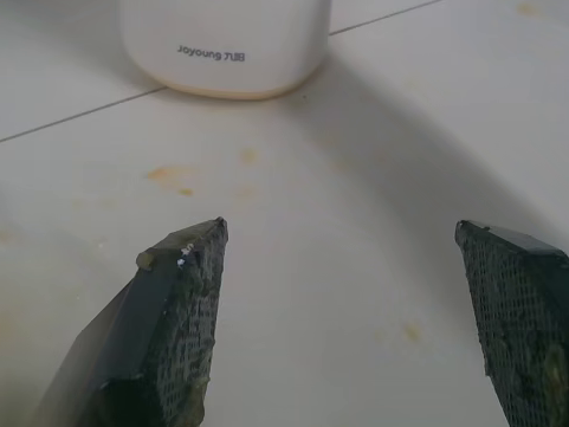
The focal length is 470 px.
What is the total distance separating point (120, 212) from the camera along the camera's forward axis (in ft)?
0.728

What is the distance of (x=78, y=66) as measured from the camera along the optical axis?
300 millimetres

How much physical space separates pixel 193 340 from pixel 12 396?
13.0 cm

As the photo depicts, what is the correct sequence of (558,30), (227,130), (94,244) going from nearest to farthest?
(94,244)
(227,130)
(558,30)

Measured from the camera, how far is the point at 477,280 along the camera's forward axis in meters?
0.094

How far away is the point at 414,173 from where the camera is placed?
0.866 ft

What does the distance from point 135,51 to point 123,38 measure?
0.043ft

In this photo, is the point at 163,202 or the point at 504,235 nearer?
the point at 504,235

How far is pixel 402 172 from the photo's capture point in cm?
26.4

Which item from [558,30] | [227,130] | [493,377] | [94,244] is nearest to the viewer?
[493,377]

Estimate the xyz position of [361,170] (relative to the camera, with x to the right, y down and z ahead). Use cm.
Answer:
(4.3, -2.4, 26.1)

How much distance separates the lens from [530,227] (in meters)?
0.245

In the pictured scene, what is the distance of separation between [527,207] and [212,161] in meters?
0.176

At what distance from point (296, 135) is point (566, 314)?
222 millimetres

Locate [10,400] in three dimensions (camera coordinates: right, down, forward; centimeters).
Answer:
(-9.7, 6.6, 16.8)

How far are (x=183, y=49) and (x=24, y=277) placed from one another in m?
0.143

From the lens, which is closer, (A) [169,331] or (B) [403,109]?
(A) [169,331]

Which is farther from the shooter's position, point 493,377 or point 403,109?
point 403,109

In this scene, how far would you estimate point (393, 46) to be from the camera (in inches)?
13.69

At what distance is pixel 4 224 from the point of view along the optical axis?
0.707ft

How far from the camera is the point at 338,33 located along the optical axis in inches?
13.85

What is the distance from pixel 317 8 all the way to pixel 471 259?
0.218m

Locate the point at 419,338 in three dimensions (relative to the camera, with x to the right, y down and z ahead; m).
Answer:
(0.056, 0.052, 0.193)
